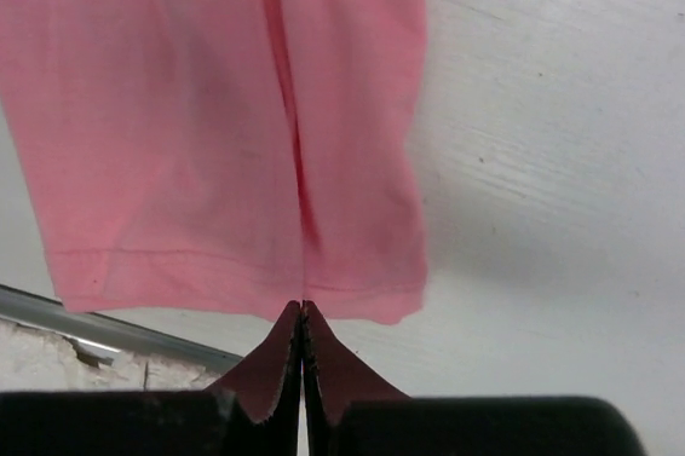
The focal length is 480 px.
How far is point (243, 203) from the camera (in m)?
0.195
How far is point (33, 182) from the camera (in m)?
0.210
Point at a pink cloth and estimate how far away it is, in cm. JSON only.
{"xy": [207, 103], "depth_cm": 18.2}
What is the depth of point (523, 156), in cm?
18.7
